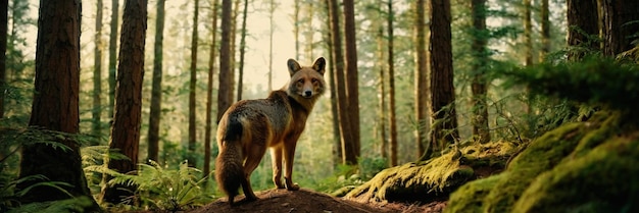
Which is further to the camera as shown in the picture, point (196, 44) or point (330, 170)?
point (330, 170)

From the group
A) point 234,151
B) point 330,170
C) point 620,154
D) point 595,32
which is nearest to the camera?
point 620,154

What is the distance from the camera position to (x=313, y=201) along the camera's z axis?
625cm

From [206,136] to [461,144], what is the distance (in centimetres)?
1470

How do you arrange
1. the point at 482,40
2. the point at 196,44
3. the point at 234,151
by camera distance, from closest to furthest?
the point at 234,151
the point at 482,40
the point at 196,44

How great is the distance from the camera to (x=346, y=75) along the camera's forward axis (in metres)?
16.8

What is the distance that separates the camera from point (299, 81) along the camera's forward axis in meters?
7.66

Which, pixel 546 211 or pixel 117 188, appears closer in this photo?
pixel 546 211

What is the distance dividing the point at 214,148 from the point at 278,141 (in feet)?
53.6

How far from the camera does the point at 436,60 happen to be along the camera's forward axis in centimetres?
903

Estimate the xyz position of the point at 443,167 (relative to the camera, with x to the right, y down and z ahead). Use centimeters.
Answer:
(195, 96, 700)

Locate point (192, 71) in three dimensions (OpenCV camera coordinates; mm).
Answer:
(-5840, -1595, 20500)

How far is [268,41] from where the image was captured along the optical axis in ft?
130

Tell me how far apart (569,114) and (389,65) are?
1560cm

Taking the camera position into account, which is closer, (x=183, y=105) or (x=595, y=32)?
(x=595, y=32)

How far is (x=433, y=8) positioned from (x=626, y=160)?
7.45m

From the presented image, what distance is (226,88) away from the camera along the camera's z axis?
17.6 m

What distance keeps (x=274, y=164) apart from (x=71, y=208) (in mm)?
3053

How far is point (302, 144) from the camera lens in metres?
51.6

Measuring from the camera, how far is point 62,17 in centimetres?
671

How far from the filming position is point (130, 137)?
364 inches

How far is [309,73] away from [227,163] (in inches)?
115

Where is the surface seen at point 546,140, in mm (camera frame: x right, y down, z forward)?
(1750, 260, 3438)
